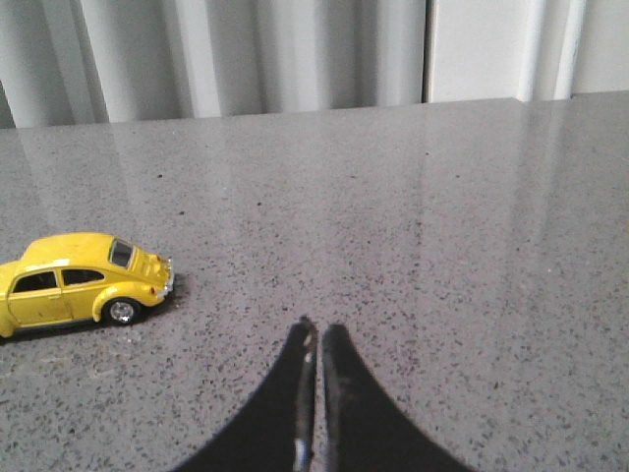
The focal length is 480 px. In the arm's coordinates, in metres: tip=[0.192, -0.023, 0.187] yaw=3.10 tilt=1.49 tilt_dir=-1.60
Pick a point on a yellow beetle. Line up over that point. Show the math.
Yellow beetle: at (71, 277)
Where the gripper would land: below the picture
Gap right in the picture ≈ -0.126 m
Gap up in the picture ≈ 0.118 m
Picture right, in the arm's axes = (cos(yaw), sin(yaw)) = (cos(3.10), sin(3.10)) = (-0.999, 0.042)
Picture up, in the arm's axes = (-sin(yaw), cos(yaw)) = (-0.042, -0.999)
Move = gap right × picture right + gap up × picture up = -0.126 × (-0.999, 0.042) + 0.118 × (-0.042, -0.999) = (0.121, -0.123) m
Target = tip + move = (0.192, -0.023) + (0.121, -0.123) = (0.313, -0.146) m
Distance to move = √(0.121² + (-0.123)²) = 0.173 m
Lined up already (within 0.02 m)? 0.173 ≥ 0.02, so no
